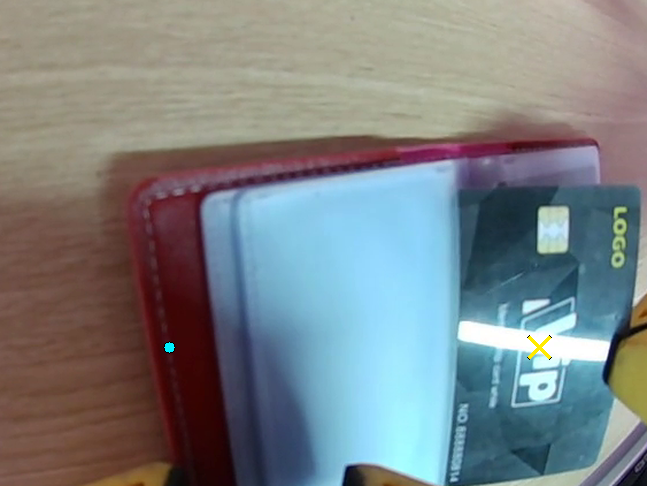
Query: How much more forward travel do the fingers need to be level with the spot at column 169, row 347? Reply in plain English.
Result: The forward offset of the spot at column 169, row 347 from the gripper's fingertips along the gripper's axis is 0.008 metres.
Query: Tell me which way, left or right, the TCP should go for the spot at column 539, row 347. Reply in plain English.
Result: Measured against the claw, the spot at column 539, row 347 lies right.
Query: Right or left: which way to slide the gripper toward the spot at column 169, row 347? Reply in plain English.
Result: For alignment with the spot at column 169, row 347, the direction of travel is left.
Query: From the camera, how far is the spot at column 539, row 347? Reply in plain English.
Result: The image puts the spot at column 539, row 347 at a depth of 0.106 metres.
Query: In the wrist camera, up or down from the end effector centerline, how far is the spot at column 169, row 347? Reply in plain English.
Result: In the gripper frame, the vertical correction needed to align with the spot at column 169, row 347 is 0.031 metres up.
